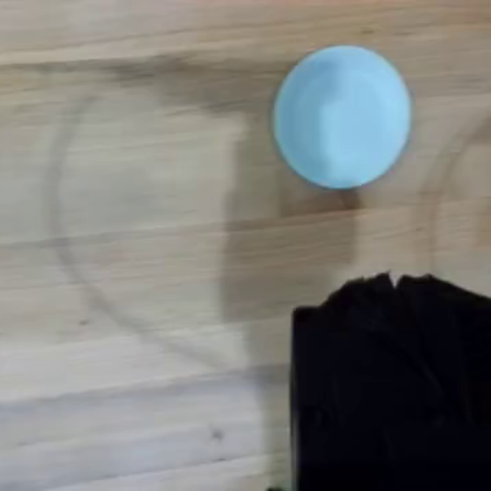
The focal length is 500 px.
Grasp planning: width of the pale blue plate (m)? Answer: My estimate is 0.117 metres.
